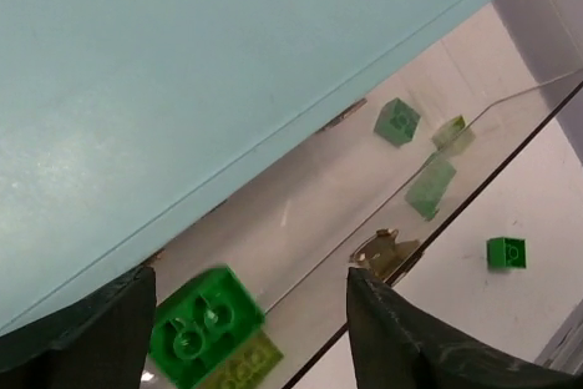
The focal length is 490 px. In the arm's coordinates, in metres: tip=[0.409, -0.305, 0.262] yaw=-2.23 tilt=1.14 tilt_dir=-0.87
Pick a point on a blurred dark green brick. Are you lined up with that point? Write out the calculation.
Blurred dark green brick: pixel (204, 324)
Where the gripper would land, going straight down: (193, 290)
Gap right in the picture ≈ 0.005 m
Gap up in the picture ≈ -0.014 m
Picture right, in the arm's axes = (cos(yaw), sin(yaw)) = (cos(-2.23), sin(-2.23)) = (-0.612, -0.790)
Picture up, in the arm's axes = (-sin(yaw), cos(yaw)) = (0.790, -0.612)
Move = gap right × picture right + gap up × picture up = 0.005 × (-0.612, -0.790) + (-0.014) × (0.790, -0.612) = (-0.014, 0.005) m
Target = tip + move = (0.409, -0.305) + (-0.014, 0.005) = (0.395, -0.300) m
Distance to move = √((-0.014)² + 0.005²) = 0.015 m
Lined up (within 0.02 m)? 0.015 < 0.02, so yes
